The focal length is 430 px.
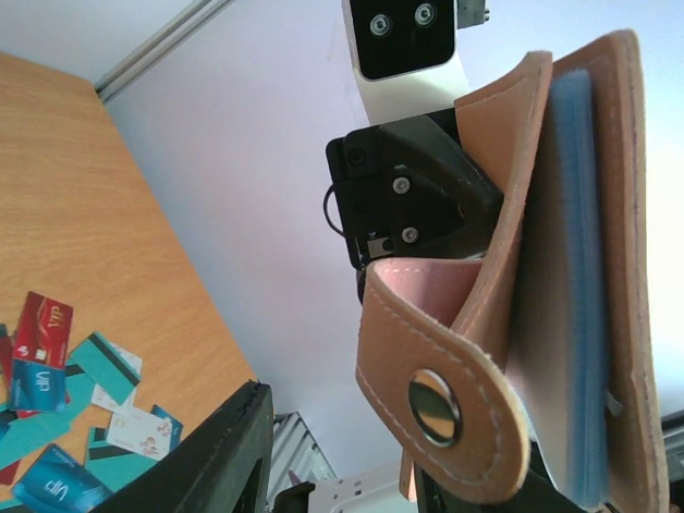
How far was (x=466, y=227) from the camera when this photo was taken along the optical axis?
129mm

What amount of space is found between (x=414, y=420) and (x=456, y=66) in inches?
6.42

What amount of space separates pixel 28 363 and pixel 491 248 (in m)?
0.511

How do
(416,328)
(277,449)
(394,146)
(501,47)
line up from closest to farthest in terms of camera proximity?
(416,328) < (394,146) < (501,47) < (277,449)

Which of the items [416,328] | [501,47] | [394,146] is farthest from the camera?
[501,47]

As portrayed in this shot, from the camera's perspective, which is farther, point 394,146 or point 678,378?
point 678,378

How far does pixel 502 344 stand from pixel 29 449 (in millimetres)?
477

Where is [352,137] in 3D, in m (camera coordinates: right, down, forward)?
(0.004, -0.050, 0.181)

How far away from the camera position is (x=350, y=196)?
0.625 feet

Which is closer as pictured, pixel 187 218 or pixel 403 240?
pixel 403 240

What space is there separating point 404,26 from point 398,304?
14.3cm

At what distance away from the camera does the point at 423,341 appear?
0.062 m

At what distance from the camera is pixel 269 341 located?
814 mm

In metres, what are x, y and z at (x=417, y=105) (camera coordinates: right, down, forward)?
(0.034, -0.068, 0.192)

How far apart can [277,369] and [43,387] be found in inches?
17.14

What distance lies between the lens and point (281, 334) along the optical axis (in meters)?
0.808

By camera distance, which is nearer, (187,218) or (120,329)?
(120,329)

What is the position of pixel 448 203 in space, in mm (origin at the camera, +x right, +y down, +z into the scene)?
(43, -22, 174)

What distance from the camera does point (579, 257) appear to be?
0.259 ft

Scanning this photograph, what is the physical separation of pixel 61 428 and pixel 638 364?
0.519 meters

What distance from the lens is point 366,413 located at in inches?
31.72

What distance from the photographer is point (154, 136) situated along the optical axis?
0.806 meters

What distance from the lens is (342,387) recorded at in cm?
80.5
